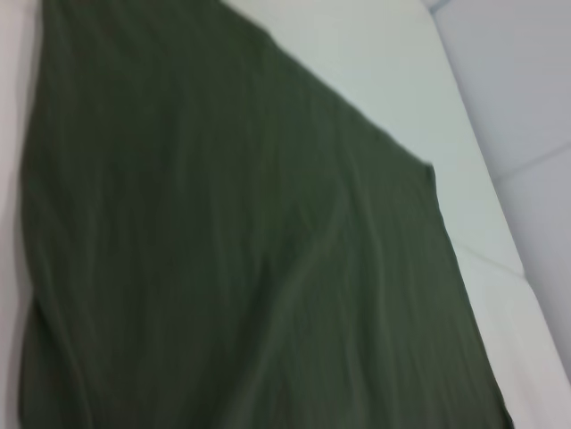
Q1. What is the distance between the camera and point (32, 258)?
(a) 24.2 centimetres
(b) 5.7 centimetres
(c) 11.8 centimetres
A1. (a) 24.2 centimetres

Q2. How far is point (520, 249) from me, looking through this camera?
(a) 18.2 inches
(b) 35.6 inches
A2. (b) 35.6 inches

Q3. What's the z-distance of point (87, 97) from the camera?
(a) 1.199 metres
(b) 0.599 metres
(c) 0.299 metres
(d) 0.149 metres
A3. (c) 0.299 metres

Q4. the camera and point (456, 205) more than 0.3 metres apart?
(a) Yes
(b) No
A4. (a) Yes

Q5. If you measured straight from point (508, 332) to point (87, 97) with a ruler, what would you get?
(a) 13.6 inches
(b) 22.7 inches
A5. (b) 22.7 inches

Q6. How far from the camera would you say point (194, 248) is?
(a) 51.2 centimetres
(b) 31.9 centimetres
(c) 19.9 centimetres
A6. (b) 31.9 centimetres

